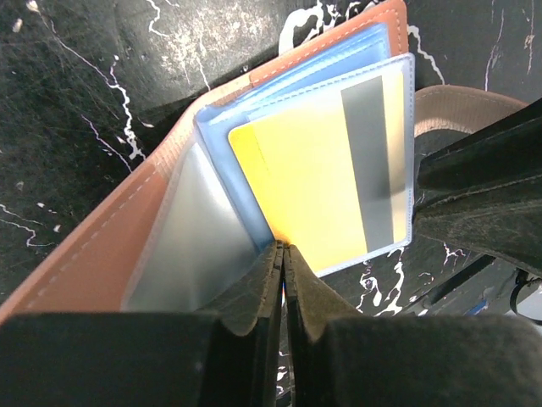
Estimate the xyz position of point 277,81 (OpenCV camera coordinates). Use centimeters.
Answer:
(0.2, -3.5, 10.6)

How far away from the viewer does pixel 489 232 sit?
0.359ft

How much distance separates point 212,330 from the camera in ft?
0.120

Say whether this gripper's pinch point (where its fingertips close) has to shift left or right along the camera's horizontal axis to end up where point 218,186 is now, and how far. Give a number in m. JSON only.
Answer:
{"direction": "left", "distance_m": 0.021}

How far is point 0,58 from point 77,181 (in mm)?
35

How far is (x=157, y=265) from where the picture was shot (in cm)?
9.9

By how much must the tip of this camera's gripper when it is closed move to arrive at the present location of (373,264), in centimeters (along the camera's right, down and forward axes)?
(5.4, 1.6, 5.7)

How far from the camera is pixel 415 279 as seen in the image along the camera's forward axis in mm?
242

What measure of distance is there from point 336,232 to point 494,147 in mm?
64

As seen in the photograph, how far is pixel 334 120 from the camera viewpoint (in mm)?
113

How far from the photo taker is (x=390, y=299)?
0.792 feet

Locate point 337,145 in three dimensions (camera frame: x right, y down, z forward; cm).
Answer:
(2.2, -1.9, 11.9)

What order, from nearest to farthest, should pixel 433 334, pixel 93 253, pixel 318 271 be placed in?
pixel 433 334 < pixel 93 253 < pixel 318 271

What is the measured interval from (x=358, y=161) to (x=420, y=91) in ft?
0.159

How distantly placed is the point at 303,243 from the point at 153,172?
0.068 m

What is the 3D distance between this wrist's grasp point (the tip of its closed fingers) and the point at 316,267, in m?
0.020

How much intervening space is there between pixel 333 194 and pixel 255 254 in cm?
3.6

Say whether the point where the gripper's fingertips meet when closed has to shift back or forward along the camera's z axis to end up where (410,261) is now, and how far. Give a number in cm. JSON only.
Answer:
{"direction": "forward", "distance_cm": 7.6}

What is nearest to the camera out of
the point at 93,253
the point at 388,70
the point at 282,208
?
the point at 93,253

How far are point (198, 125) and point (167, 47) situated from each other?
0.070ft

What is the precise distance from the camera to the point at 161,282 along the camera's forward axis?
100 mm

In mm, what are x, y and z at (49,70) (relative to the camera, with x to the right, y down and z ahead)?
(-53, -32, 89)

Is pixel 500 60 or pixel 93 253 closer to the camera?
pixel 93 253

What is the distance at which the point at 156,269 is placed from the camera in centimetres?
9.8

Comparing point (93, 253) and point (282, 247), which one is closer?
point (93, 253)

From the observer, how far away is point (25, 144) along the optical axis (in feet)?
0.312

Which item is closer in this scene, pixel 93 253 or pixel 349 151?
pixel 93 253
